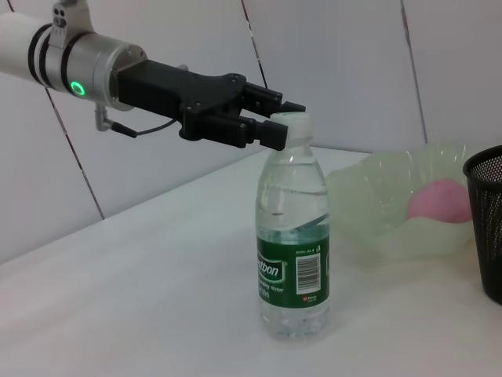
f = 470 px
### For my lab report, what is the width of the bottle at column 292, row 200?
approximately 0.058 m

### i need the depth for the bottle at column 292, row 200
approximately 0.362 m

